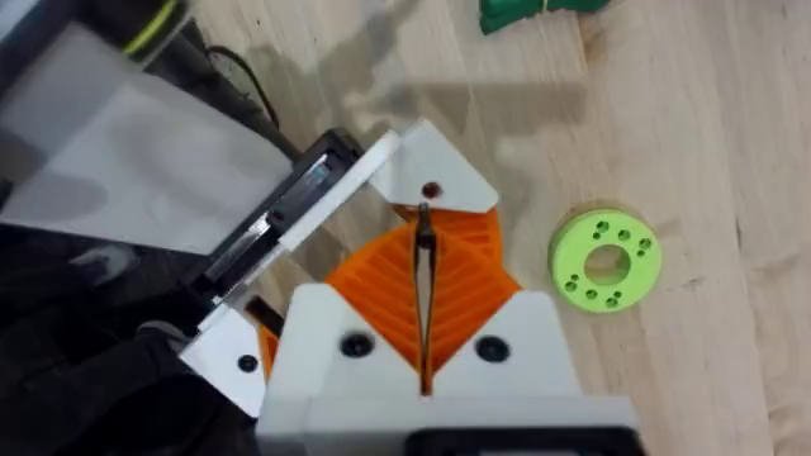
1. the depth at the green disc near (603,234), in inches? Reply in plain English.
The green disc near (603,234) has a depth from the camera of 14.3in.
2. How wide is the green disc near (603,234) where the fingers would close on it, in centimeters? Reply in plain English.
To fit around the green disc near (603,234), the fingers should spread 8.6cm.
